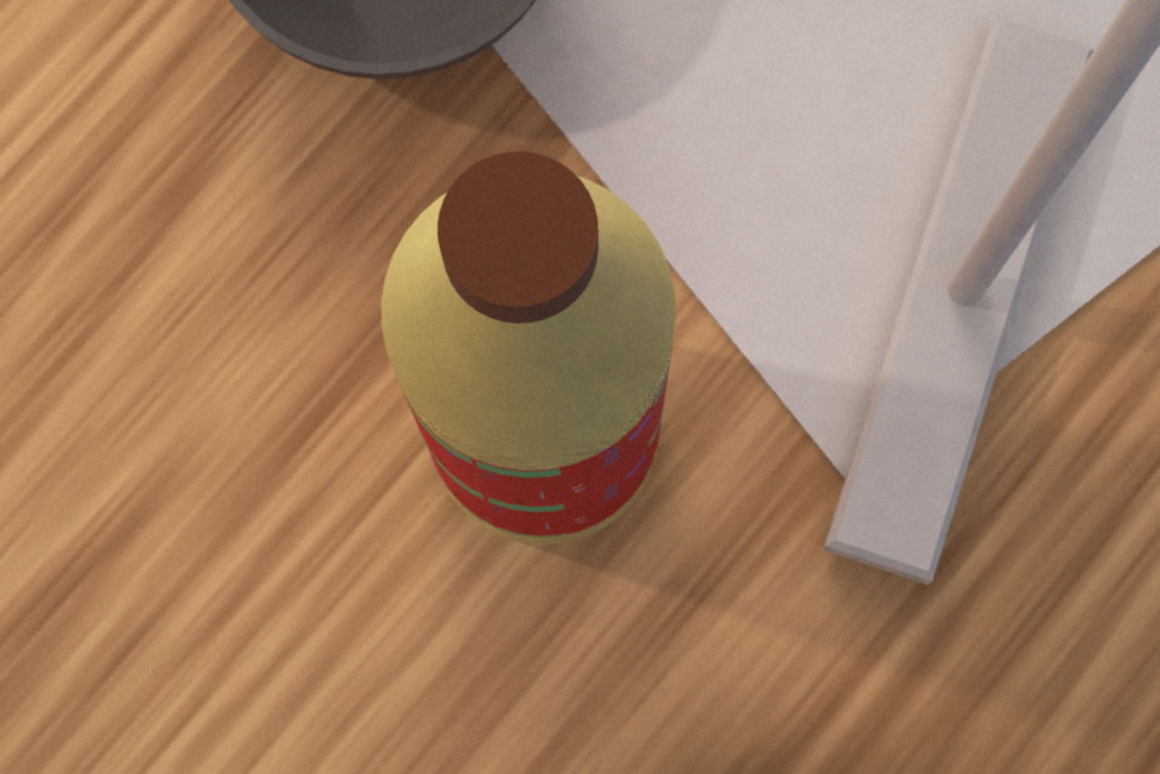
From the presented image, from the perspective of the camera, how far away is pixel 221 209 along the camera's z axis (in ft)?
1.975

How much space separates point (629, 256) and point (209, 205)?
0.680 ft

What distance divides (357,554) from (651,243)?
0.560 feet

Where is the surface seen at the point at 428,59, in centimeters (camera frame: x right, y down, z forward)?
(-4.1, -8.8, 56.8)

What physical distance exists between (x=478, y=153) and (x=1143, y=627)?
0.228 metres

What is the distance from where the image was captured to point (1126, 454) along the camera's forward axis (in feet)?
1.919

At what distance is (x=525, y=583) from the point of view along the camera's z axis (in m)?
0.579

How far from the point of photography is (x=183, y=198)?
0.603m

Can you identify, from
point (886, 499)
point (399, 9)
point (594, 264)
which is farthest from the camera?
point (399, 9)

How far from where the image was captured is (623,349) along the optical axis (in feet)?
1.418

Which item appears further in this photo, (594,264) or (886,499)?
(886,499)

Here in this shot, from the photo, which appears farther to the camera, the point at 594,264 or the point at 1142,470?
the point at 1142,470

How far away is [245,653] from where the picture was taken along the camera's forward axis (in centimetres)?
57.6

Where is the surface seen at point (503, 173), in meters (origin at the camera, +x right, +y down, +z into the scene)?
(-0.014, -0.040, 0.394)

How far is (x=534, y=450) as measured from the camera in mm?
444

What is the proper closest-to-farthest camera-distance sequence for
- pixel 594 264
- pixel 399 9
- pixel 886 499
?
pixel 594 264
pixel 886 499
pixel 399 9

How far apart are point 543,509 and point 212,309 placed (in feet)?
0.434

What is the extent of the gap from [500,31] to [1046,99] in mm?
155

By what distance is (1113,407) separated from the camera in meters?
0.588

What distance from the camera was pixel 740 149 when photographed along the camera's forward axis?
603mm

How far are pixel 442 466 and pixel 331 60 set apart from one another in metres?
0.123

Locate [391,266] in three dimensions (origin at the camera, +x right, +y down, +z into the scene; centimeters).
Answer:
(-4.0, -2.6, 45.1)
